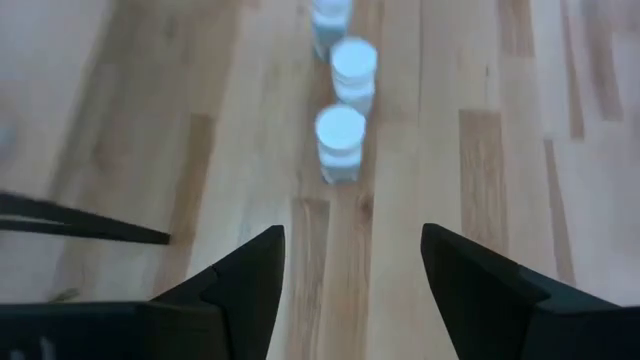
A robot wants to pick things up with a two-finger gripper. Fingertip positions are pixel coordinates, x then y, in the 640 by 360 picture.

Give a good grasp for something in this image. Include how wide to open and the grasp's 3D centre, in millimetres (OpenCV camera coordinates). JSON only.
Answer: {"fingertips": [[306, 144], [374, 144]], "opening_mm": 59, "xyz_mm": [15, -34, 284]}

